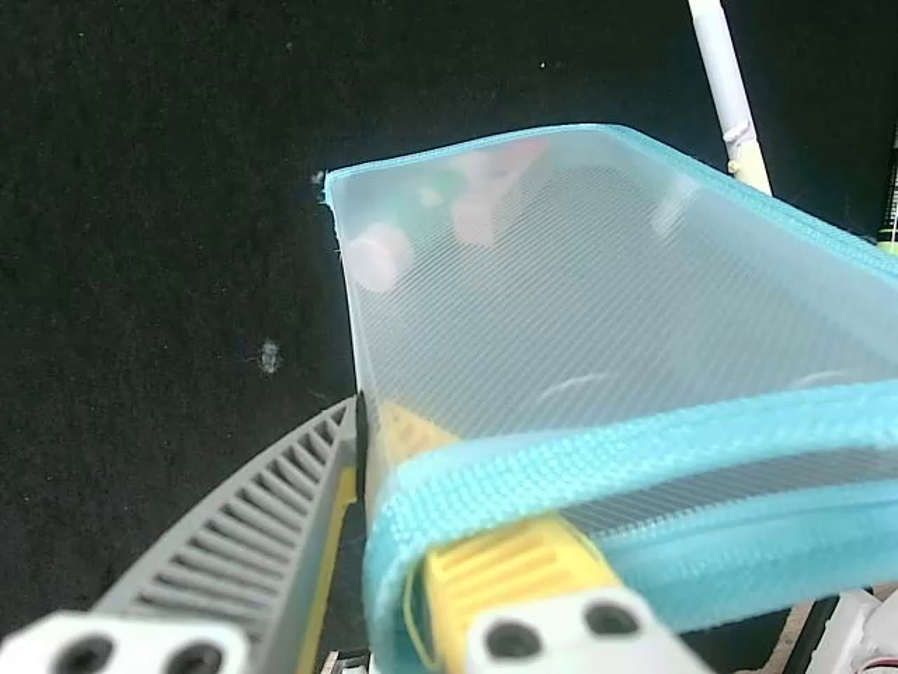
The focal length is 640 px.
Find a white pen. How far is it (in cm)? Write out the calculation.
Pixel: (723, 77)
Opposite edges: (713, 101), (746, 93)
Size in pixels = sqrt((746 - 713)^2 + (101 - 93)^2) = 34 px
Actual size ≈ 1.5 cm
Depth = focal length * actual size / size in pixels = 640 * 1.5 / 34 = 28.2 cm
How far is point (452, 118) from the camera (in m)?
0.280
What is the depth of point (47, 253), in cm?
28.4
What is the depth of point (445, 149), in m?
0.280
